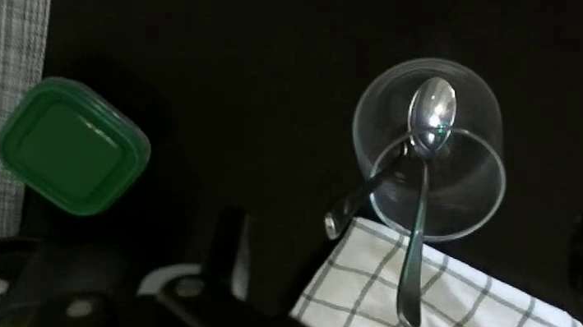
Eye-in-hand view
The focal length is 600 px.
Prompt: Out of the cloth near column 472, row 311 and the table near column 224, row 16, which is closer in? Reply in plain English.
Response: The nearer to the camera, of the cloth near column 472, row 311 and the table near column 224, row 16, is the table.

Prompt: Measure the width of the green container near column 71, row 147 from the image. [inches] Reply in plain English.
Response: To fit around the green container near column 71, row 147, the fingers should spread 3.5 inches.

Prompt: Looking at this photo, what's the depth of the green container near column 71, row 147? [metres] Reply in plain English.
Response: Looking through the camera, the green container near column 71, row 147 is about 0.411 metres away.

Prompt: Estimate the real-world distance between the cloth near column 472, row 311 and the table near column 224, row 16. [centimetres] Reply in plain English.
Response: The estimated distance from the table near column 224, row 16 to the cloth near column 472, row 311 is 28.3 centimetres.

